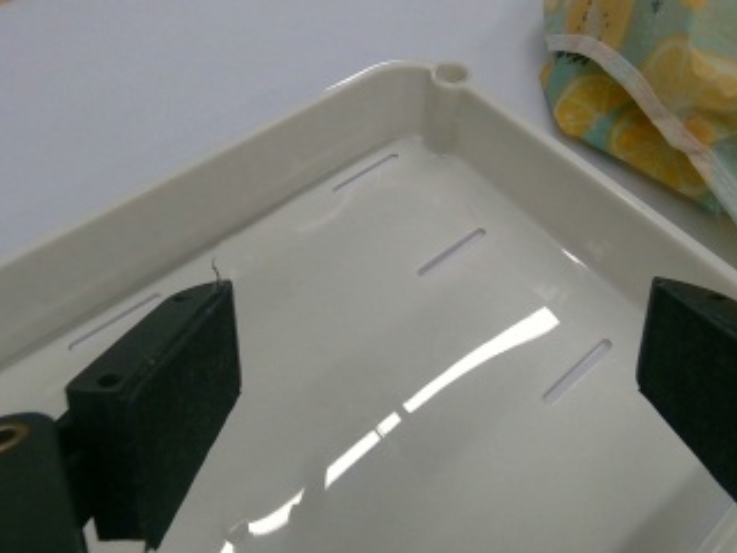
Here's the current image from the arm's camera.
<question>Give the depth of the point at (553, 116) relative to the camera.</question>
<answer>23.2cm or so.</answer>
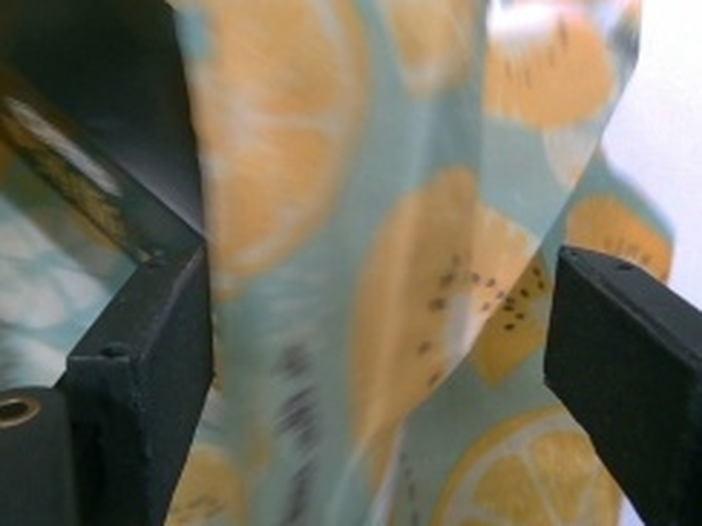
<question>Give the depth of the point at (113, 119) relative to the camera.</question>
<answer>15.2cm or so.</answer>
